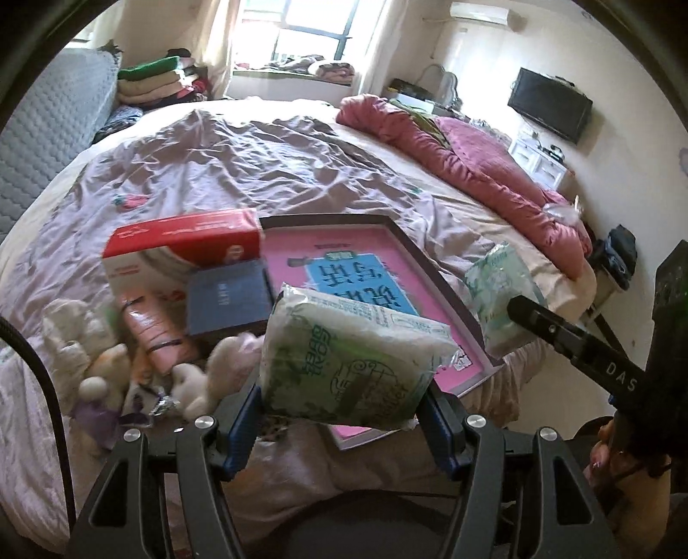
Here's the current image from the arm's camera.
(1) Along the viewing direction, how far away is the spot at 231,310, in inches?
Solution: Maybe 8.2 in.
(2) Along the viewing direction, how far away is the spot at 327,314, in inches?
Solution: Maybe 3.3 in.
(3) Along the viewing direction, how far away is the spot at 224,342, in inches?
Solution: Maybe 6.8 in.
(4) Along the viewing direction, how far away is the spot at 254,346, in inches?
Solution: Maybe 7.2 in.
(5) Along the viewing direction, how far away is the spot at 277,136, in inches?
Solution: Maybe 28.1 in.
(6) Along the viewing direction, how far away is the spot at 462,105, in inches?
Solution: Maybe 83.5 in.
